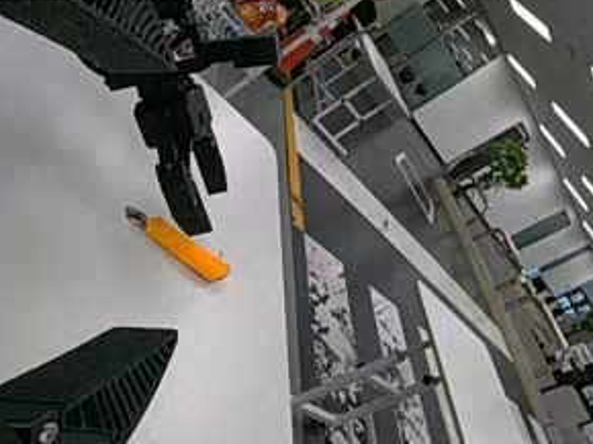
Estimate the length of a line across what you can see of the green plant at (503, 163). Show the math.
Real span ≈ 76.2 cm
Opposite edges: (503, 142), (503, 185)
Span in pixels = 185 - 142 = 43 px
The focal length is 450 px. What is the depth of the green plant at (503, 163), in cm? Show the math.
Depth = focal length · real span / span in pixels = 450 · 76.2 / 43 = 797.4 cm
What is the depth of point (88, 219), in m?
0.47
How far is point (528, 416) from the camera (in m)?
5.13
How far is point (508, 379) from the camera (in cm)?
520.8
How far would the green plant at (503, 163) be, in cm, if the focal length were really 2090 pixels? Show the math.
Depth = focal length · real span / span in pixels = 2090 · 76.2 / 43 = 3703.7 cm
